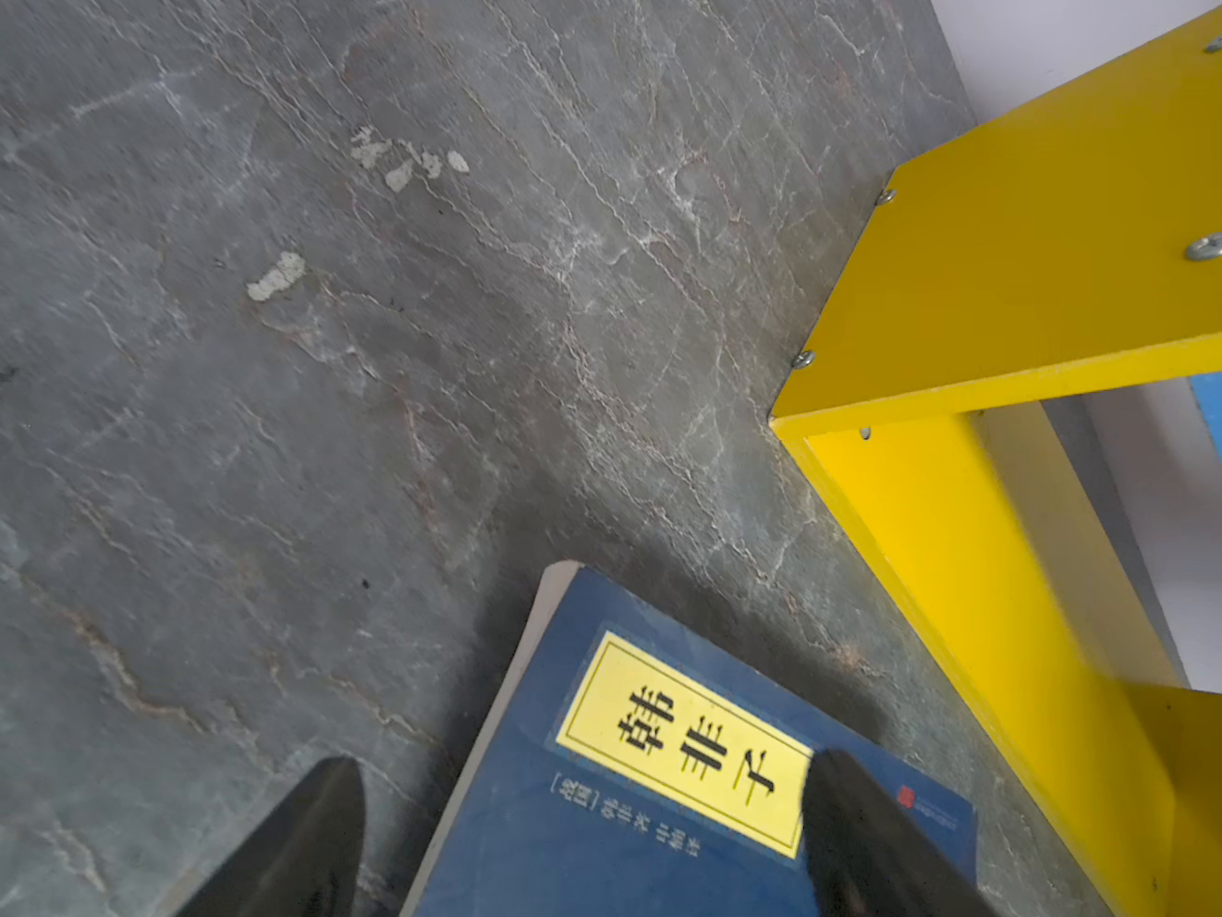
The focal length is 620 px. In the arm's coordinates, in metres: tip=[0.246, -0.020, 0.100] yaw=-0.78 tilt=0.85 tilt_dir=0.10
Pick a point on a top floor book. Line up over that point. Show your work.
Top floor book: at (632, 851)
Going straight down, the gripper lands at: (364, 689)
Offset right in the image ≈ 0.063 m
Offset up in the image ≈ -0.042 m
Image right, in the arm's axes = (cos(yaw), sin(yaw)) = (cos(-0.78), sin(-0.78)) = (0.711, -0.703)
Image up, in the arm's axes = (-sin(yaw), cos(yaw)) = (0.703, 0.711)
Move = offset right · image right + offset up · image up = 0.063 · (0.711, -0.703) + (-0.042) · (0.703, 0.711) = (0.015, -0.074) m
New position = tip + move = (0.246, -0.020) + (0.015, -0.074) = (0.261, -0.094) m
Distance to move = √(0.015² + (-0.074)²) = 0.076 m
Lined up before moving (within 0.02 m)? 0.076 ≥ 0.02, so no
